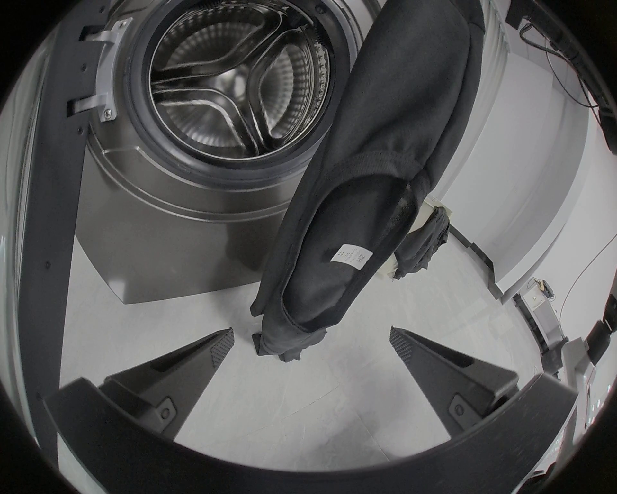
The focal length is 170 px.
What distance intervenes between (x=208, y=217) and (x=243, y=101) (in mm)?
364

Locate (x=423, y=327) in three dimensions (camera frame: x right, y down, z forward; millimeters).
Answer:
(460, 326, 548)

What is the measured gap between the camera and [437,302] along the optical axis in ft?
2.263

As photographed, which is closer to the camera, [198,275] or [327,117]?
[327,117]

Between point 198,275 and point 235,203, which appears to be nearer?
point 235,203

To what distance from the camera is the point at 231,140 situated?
1.375 feet

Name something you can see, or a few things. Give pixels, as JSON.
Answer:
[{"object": "drum", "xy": [231, 77]}, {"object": "hem", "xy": [282, 342]}]

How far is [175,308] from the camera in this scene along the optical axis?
33.6cm

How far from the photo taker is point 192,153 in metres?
0.217

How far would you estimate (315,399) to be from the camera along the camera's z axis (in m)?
0.299

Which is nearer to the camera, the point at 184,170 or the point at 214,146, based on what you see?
the point at 184,170

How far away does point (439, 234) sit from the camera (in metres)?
0.550

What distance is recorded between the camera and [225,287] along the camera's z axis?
0.406m

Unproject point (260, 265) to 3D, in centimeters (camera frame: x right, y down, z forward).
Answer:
(-12.3, 5.0, 41.9)

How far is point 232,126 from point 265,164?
0.280 metres

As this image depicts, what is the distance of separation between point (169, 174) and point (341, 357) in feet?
1.754

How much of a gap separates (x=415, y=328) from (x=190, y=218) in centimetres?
76.8

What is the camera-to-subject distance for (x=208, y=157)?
241mm
